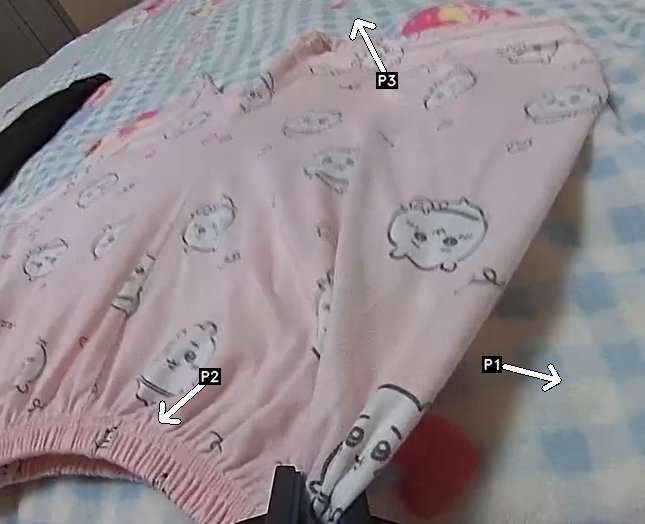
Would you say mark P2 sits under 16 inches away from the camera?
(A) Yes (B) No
(A)
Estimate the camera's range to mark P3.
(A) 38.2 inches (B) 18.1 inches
(B)
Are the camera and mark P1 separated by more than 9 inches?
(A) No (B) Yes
(A)
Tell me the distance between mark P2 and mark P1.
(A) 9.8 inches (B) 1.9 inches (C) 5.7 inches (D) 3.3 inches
(C)
